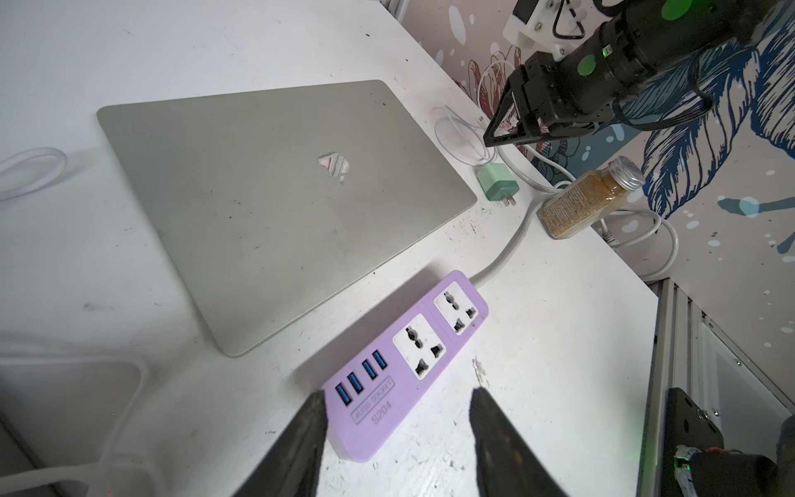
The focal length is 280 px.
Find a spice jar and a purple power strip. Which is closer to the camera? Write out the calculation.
Spice jar: at (600, 190), depth ~ 33.9 cm
Purple power strip: at (374, 390), depth ~ 18.0 cm
Depths: 18.0 < 33.9
Closer: purple power strip
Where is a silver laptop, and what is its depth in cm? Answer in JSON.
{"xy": [288, 185], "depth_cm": 24.7}
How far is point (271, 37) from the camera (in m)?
0.352
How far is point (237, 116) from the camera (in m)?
0.260
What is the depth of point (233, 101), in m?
0.267
